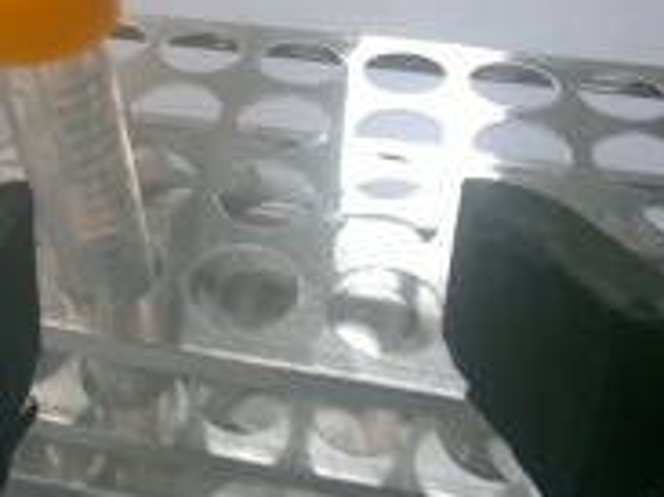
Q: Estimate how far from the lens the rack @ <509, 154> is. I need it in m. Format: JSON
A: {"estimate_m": 0.165}
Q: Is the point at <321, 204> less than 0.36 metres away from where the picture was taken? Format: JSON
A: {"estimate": true}
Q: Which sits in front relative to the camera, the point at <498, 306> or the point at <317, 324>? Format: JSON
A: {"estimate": "point at <498, 306>"}
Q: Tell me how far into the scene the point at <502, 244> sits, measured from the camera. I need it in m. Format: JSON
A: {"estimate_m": 0.095}
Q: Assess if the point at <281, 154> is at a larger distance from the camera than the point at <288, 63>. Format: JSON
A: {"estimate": false}
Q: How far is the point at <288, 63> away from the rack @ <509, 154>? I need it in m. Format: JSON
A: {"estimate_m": 0.057}
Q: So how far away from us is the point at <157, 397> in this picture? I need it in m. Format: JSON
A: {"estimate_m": 0.135}
